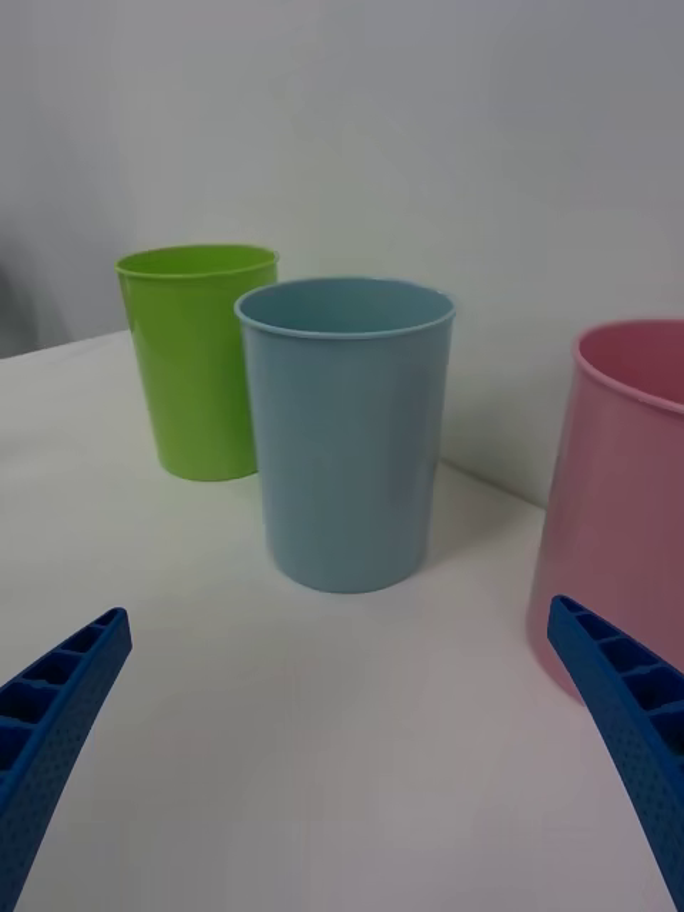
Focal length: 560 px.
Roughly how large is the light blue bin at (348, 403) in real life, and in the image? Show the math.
Physical size ≈ 26.7 cm
Edge pixels: (344, 278), (344, 592)
Size in pixels = 592 - 278 = 314 px
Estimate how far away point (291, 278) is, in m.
0.730
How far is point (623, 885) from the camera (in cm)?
28.3
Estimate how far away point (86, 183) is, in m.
1.077
